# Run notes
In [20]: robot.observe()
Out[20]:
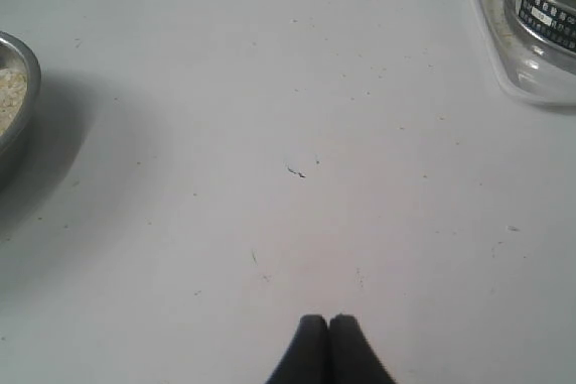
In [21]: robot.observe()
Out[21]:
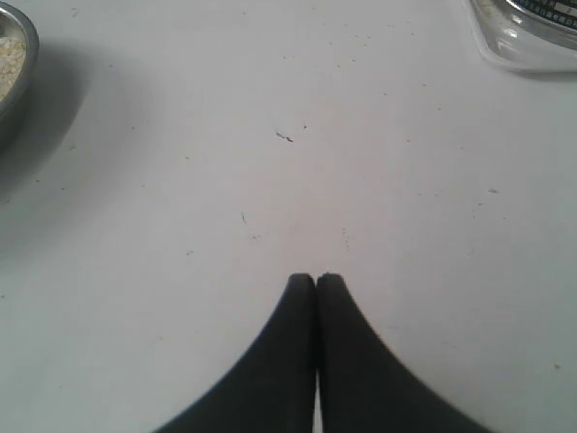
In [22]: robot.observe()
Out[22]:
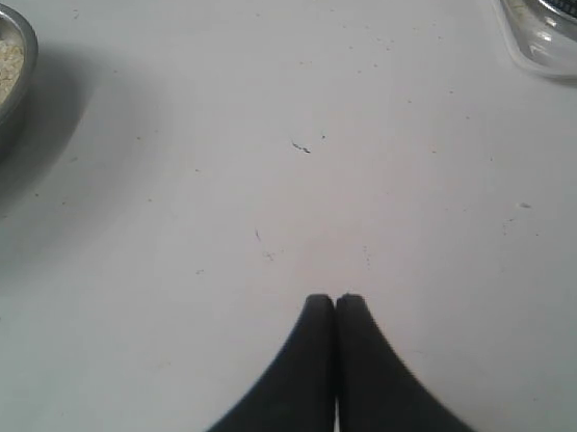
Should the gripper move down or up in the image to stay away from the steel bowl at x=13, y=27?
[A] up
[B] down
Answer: [B] down
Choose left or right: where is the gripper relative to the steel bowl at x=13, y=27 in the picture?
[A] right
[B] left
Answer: [A] right
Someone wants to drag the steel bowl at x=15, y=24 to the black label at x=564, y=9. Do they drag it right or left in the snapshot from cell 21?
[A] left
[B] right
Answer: [B] right
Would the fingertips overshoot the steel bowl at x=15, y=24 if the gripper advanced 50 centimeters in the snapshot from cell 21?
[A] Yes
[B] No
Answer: [A] Yes
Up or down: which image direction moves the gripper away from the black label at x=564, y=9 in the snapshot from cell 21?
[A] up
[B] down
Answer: [B] down
